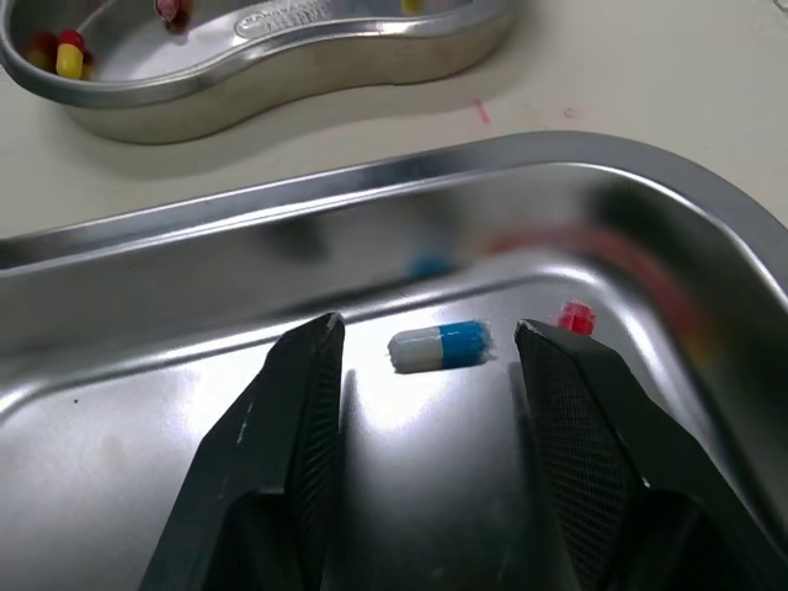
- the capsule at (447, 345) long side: 2.3 cm
